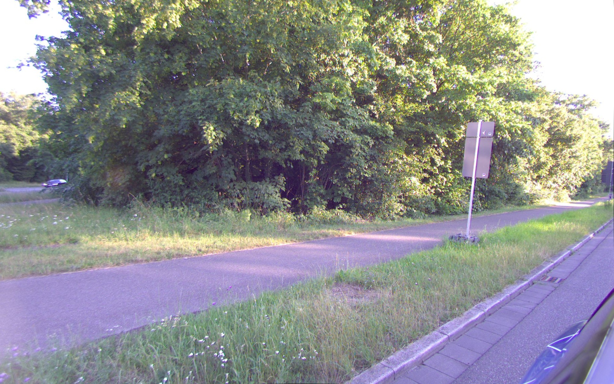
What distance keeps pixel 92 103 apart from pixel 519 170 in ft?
82.6

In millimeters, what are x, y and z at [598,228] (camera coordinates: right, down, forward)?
(11083, 1429, 11910)

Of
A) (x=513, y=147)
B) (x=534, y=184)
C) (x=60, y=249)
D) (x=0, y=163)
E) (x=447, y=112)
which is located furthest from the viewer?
(x=0, y=163)

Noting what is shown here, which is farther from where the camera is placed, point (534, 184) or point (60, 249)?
point (534, 184)

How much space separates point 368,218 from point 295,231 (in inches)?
184

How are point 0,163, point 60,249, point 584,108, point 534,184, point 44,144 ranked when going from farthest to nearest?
1. point 0,163
2. point 584,108
3. point 534,184
4. point 44,144
5. point 60,249

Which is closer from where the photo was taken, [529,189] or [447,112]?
[447,112]

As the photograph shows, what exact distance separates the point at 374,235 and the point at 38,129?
48.7ft

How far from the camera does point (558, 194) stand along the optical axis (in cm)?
3368

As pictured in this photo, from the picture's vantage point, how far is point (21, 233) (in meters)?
6.81

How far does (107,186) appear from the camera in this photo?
38.9 feet

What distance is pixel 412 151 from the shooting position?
14.2 metres

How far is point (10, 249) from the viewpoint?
5477 millimetres

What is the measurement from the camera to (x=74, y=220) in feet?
27.8

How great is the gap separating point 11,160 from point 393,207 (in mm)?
84611

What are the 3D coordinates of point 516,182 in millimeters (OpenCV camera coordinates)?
(15731, -410, 23321)

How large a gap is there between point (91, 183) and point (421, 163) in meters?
12.5

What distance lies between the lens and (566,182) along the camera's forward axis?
124 ft

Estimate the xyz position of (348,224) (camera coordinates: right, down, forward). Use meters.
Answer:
(1.50, 1.15, 10.40)

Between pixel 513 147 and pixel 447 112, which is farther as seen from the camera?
pixel 513 147

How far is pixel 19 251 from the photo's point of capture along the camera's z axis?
544cm

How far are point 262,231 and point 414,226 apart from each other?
5377 mm

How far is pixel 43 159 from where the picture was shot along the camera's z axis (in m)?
12.7
